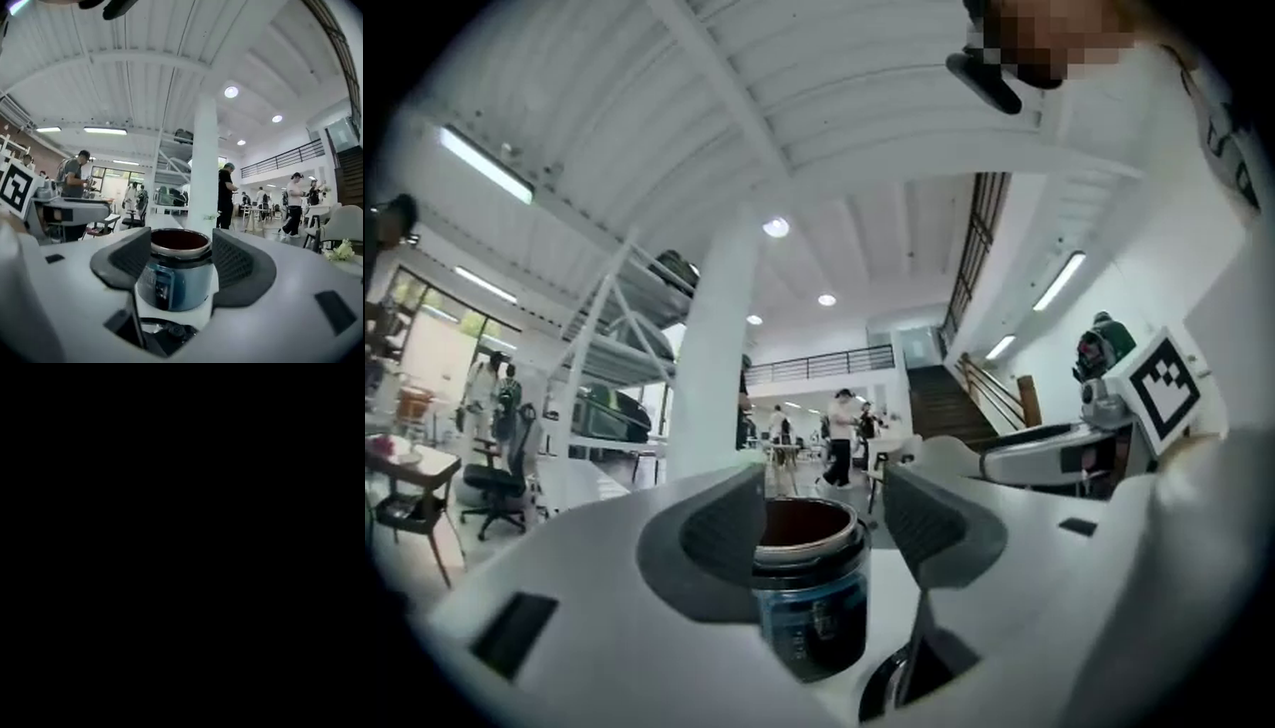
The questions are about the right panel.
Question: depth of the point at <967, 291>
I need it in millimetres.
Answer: From the viewpoint of this photo, the point at <967, 291> is 3615 millimetres away.

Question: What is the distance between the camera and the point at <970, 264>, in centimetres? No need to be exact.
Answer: The estimated depth of the point at <970, 264> from the camera is 314 centimetres.

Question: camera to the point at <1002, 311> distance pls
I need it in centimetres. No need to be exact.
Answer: From the viewpoint of this photo, the point at <1002, 311> is 276 centimetres away.

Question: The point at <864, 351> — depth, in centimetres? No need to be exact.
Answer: The z-distance from the camera to the point at <864, 351> is 690 centimetres.

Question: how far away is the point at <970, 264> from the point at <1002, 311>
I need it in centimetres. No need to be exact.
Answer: The distance of the point at <1002, 311> from the point at <970, 264> is about 102 centimetres.

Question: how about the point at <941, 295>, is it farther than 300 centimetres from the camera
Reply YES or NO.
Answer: YES

